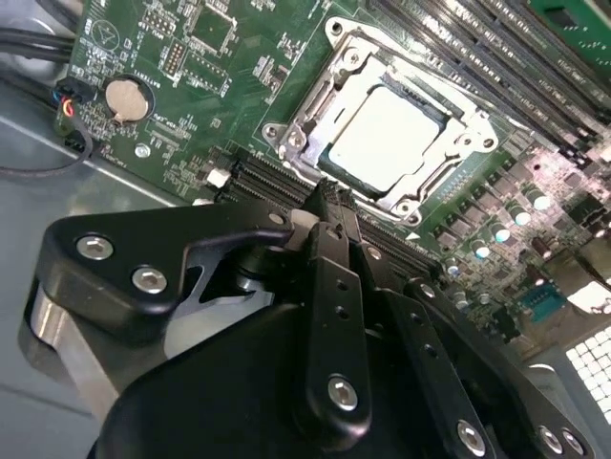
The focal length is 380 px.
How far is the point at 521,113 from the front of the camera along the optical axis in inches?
7.07

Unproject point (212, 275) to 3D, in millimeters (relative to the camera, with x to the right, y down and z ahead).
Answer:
(-26, 13, 106)

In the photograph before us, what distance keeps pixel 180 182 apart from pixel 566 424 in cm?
19.1

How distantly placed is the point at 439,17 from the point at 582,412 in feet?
0.698

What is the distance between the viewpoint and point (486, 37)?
161mm

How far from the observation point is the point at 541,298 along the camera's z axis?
0.241m

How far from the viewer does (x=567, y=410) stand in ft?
0.658

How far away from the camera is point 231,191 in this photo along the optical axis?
206mm

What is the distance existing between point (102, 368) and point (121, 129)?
162 mm

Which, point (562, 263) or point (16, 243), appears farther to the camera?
point (562, 263)

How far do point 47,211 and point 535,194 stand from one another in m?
0.239

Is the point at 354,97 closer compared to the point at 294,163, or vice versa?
the point at 354,97

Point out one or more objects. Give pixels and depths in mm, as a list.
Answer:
- closed cpu cover (387,139): 182 mm

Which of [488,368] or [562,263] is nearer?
[488,368]

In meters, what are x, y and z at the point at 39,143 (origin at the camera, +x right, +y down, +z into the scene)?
(-0.132, -0.042, 0.187)

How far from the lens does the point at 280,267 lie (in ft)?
0.365

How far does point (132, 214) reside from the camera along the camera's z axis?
0.083 m

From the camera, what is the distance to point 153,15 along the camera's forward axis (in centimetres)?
16.3
